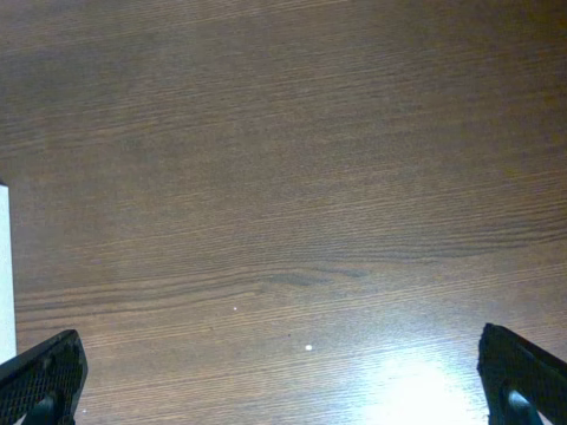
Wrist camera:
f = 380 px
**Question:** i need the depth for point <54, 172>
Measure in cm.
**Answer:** Its depth is about 36.4 cm.

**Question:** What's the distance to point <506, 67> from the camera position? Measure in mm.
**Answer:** The depth is 394 mm.

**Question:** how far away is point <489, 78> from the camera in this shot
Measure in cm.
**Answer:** 39.3 cm or so.

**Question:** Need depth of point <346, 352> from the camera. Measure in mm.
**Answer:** The camera is 368 mm from point <346, 352>.

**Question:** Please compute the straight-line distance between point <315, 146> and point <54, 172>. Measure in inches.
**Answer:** The distance is about 10.1 in.

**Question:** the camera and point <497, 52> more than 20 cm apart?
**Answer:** yes

